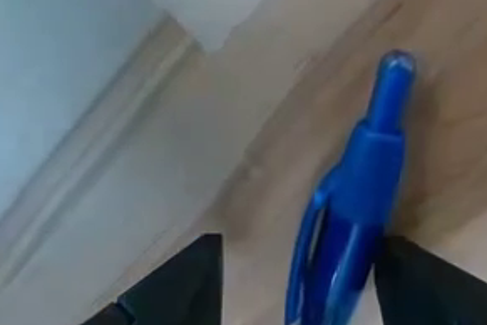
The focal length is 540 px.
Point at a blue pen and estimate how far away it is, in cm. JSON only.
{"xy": [350, 213], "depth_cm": 10.0}
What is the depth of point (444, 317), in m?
0.076
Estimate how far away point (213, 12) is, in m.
0.094
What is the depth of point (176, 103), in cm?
10.2
